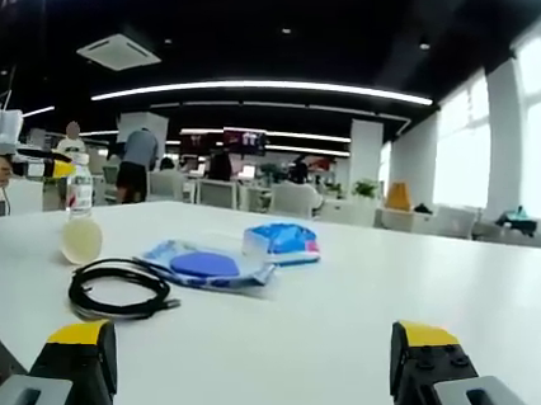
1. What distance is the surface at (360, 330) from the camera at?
Approximately 27.4 centimetres.
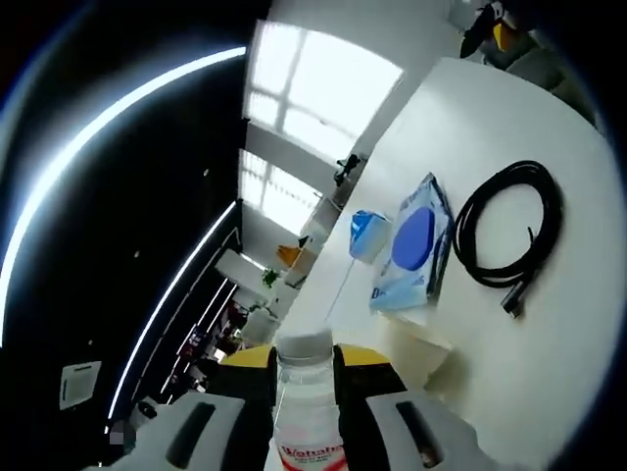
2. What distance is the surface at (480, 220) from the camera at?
Approximately 16.7 centimetres.
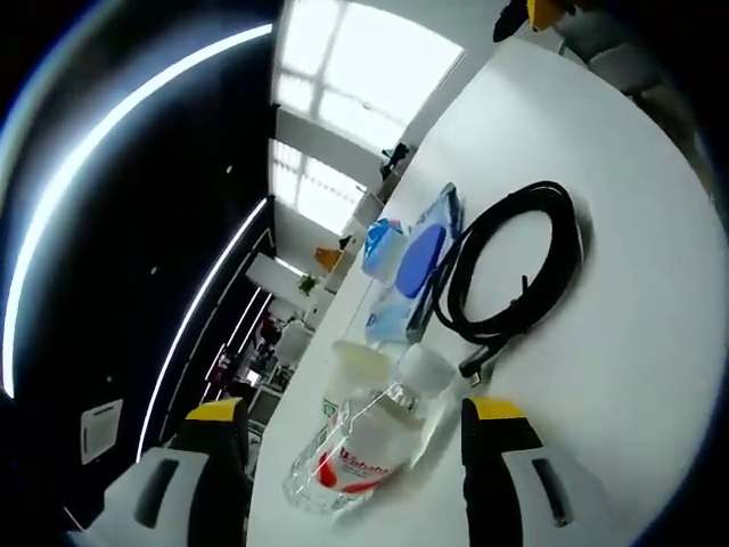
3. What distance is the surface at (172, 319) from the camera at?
Approximately 302.3 centimetres.
